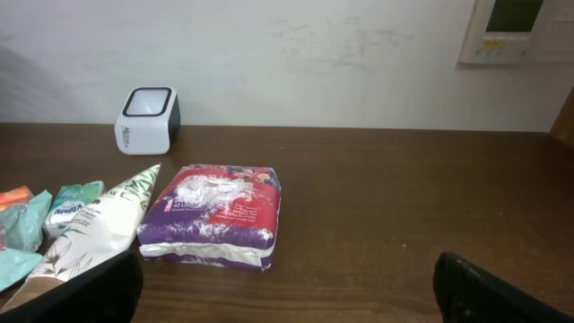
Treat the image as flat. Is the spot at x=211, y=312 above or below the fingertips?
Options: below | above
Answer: below
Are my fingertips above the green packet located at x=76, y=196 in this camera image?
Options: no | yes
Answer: no
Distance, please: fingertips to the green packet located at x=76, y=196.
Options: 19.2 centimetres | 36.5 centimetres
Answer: 36.5 centimetres
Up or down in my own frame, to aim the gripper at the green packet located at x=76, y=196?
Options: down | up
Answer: down
